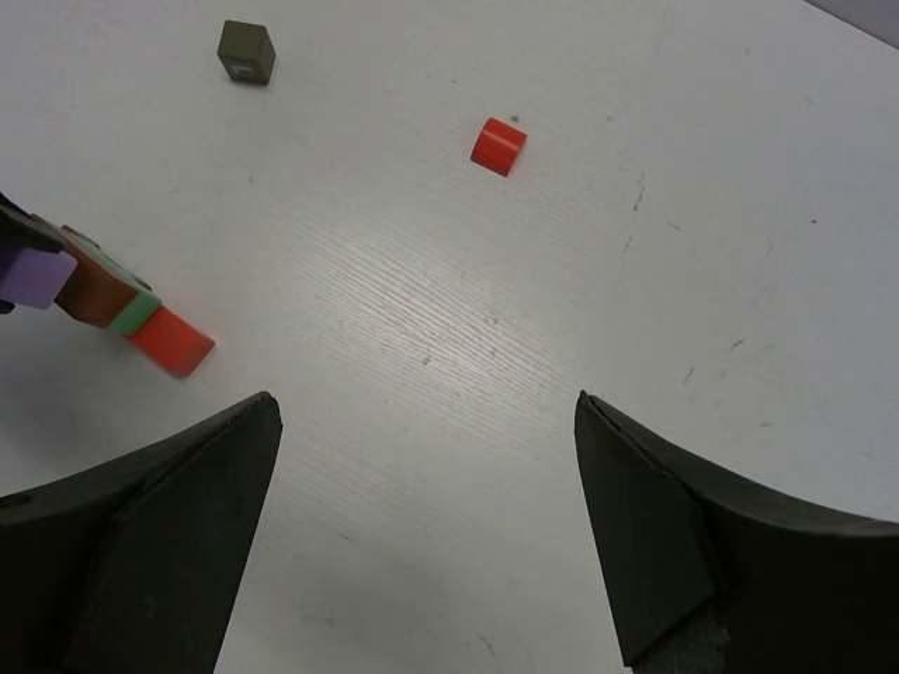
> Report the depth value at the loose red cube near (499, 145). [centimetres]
39.8 centimetres.
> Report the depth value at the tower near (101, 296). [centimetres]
29.8 centimetres.
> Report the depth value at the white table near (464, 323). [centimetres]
39.1 centimetres.
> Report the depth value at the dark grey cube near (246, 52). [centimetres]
38.6 centimetres.
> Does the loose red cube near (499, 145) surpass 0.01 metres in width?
Yes.
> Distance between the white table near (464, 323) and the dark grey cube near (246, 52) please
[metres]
0.246 metres.
